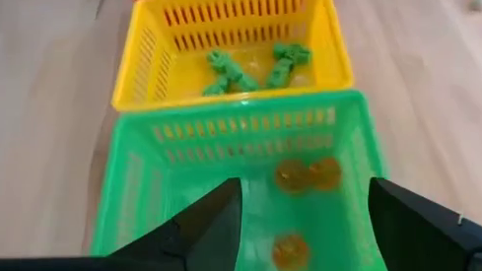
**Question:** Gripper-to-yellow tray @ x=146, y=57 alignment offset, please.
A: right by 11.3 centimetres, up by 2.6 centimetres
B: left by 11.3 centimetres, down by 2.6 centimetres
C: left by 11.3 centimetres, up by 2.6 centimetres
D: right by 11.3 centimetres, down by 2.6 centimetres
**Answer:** C

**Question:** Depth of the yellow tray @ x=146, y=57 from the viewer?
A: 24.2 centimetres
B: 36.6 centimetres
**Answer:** A

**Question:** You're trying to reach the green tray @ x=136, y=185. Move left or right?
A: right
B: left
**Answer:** B

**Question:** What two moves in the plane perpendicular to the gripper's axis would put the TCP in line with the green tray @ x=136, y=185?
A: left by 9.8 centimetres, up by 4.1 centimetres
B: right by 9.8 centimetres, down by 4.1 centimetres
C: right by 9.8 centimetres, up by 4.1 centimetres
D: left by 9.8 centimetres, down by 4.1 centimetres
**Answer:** D

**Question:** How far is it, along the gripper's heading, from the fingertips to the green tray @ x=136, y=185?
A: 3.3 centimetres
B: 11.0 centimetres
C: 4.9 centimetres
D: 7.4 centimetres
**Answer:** D

